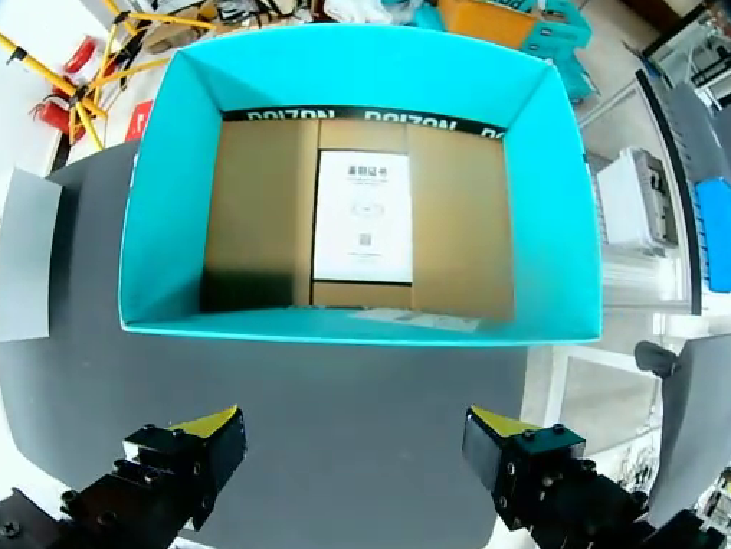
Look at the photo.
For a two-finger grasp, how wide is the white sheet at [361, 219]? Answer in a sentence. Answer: The estimated width of the white sheet at [361, 219] is 11.2 cm.
